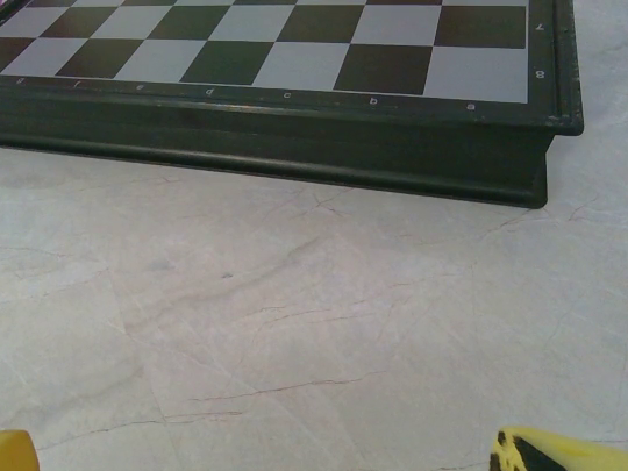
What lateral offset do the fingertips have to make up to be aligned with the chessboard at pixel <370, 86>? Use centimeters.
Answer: 5 to the right
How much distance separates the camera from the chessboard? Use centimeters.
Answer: 21
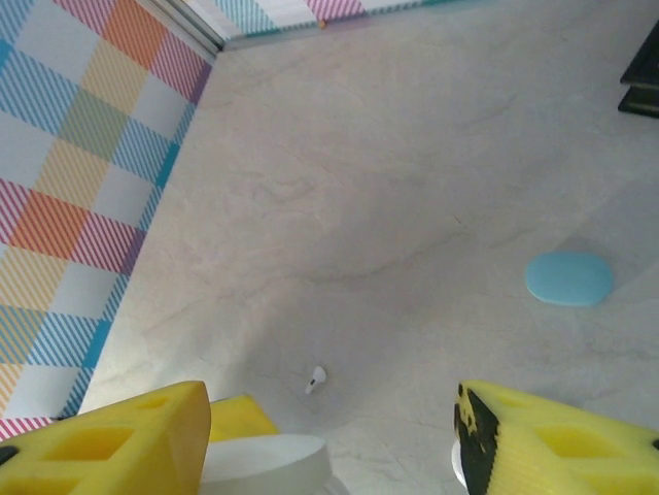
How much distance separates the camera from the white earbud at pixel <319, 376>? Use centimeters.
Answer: 42
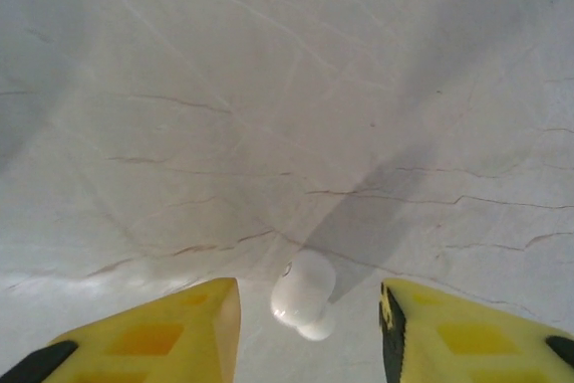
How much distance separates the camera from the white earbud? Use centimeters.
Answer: 12
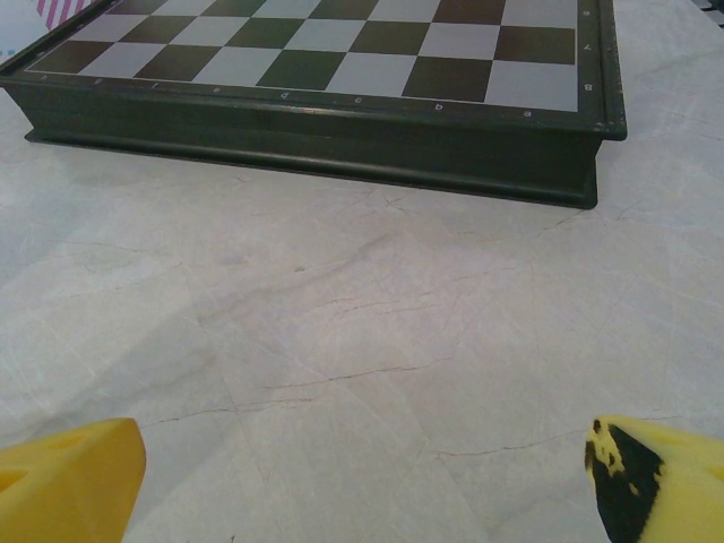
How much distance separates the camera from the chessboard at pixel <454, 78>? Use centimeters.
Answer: 22
